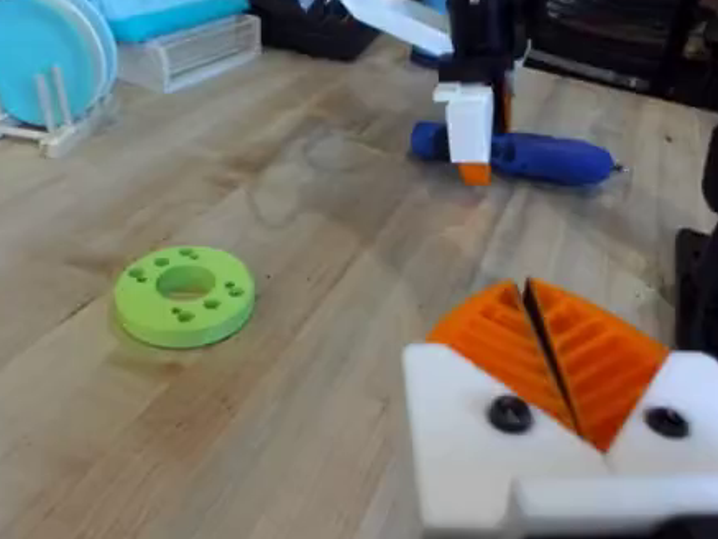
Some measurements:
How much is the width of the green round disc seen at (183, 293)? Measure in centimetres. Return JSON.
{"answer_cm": 8.6}
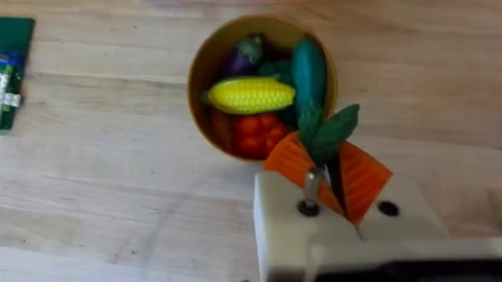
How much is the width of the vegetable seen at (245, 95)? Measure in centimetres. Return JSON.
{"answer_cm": 3.7}
